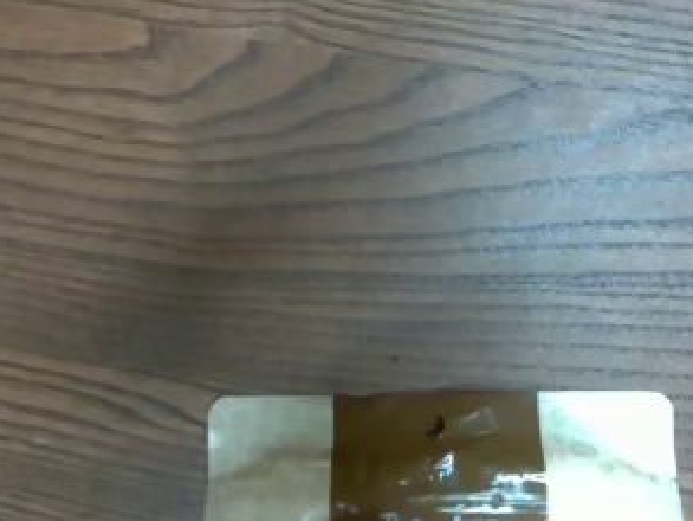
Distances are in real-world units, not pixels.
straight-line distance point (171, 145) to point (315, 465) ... 0.120 m
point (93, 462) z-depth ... 0.276 m
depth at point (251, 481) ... 0.261 m
